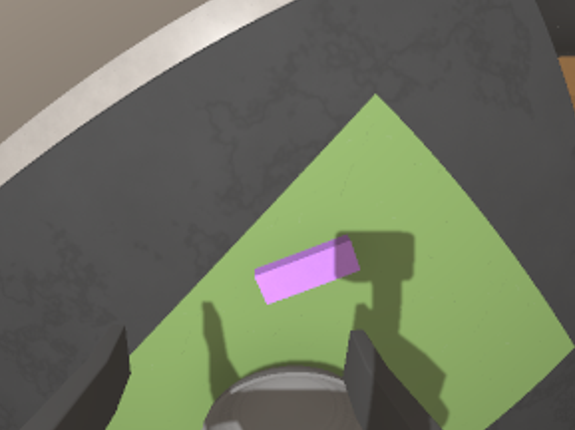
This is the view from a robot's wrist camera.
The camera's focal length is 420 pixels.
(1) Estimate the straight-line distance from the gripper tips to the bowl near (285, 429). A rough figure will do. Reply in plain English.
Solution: The bowl near (285, 429) is 203mm away.
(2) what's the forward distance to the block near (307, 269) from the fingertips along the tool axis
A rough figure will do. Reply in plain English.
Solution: It's 109mm.
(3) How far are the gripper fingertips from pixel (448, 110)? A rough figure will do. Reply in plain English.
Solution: I'd put it at 202mm.
